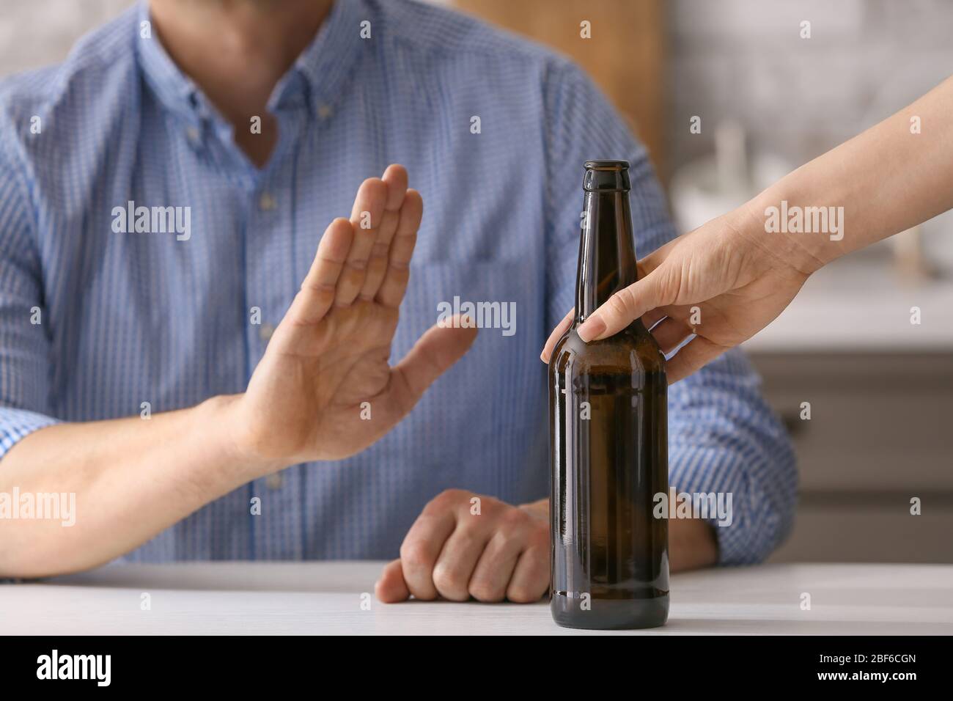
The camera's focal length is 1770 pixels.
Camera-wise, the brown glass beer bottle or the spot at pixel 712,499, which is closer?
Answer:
brown glass beer bottle
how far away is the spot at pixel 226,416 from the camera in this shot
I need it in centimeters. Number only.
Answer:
116.0
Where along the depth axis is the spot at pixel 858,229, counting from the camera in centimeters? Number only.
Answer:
103.9
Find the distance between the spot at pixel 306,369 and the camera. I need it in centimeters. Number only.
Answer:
113.7
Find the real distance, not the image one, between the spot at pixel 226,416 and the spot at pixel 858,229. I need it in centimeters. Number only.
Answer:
42.2
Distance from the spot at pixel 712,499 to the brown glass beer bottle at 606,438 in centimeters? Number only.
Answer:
32.6
